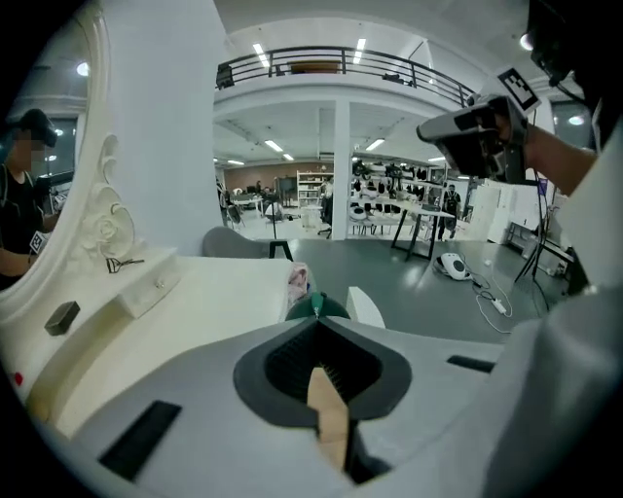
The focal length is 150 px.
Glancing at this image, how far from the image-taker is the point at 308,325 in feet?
0.305

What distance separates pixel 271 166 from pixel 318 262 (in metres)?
4.488

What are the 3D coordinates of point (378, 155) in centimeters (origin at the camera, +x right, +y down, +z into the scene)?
(118.1, -168.2, 230.1)

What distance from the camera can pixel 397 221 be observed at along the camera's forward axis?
8.883 ft

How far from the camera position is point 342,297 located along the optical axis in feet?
4.555

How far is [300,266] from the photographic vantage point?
0.762 meters

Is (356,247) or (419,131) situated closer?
(419,131)

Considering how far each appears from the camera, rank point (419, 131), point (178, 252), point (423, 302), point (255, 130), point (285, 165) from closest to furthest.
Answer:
point (419, 131)
point (178, 252)
point (423, 302)
point (255, 130)
point (285, 165)

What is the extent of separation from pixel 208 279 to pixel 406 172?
3130 mm

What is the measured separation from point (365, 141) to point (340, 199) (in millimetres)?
2935

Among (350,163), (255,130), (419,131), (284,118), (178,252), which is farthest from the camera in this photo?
(255,130)

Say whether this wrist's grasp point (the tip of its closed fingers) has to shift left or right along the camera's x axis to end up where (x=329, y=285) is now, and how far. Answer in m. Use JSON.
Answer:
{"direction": "right", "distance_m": 0.166}

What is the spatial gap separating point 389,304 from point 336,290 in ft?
1.799

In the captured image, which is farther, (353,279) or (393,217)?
(393,217)

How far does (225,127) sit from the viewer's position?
7.618 feet

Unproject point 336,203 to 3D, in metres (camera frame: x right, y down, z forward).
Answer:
(0.381, -0.724, 2.387)

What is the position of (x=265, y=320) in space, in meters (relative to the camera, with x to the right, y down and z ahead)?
(-0.085, 0.130, 0.235)

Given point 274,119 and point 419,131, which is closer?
point 419,131

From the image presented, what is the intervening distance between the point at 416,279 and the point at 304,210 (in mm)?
3383

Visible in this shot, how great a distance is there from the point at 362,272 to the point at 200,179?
1773 millimetres

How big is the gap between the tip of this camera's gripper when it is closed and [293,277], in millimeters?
626

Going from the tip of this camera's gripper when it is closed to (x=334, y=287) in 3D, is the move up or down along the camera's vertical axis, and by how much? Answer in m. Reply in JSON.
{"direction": "down", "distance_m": 0.384}

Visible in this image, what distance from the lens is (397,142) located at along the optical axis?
137.02 inches

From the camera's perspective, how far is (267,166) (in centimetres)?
482.2

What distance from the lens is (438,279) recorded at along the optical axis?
4.862 feet

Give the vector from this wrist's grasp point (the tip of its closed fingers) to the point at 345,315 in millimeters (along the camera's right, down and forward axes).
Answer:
(19, 5, 6)

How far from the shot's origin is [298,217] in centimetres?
504.7
